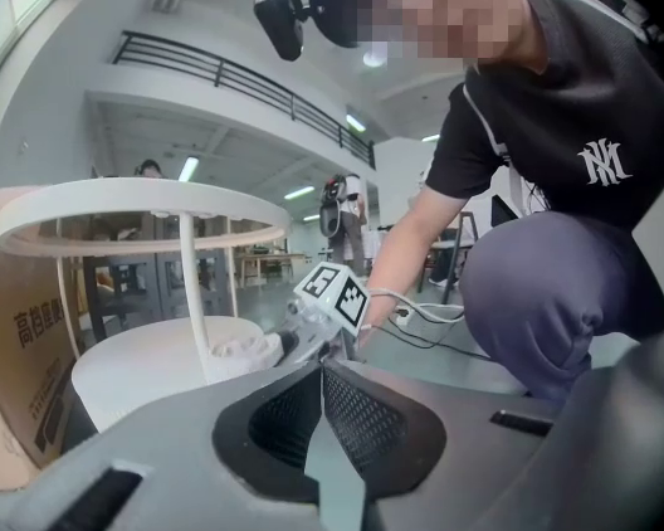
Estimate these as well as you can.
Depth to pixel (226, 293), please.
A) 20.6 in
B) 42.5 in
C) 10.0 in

B)

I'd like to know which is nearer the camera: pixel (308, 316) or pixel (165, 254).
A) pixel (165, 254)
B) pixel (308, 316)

B)

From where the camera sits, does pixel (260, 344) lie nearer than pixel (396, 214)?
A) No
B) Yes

B)

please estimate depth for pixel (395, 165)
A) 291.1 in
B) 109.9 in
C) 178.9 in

C)

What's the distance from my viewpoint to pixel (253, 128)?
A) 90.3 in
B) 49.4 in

A)

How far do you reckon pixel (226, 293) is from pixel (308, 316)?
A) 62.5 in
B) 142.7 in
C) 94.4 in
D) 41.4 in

D)

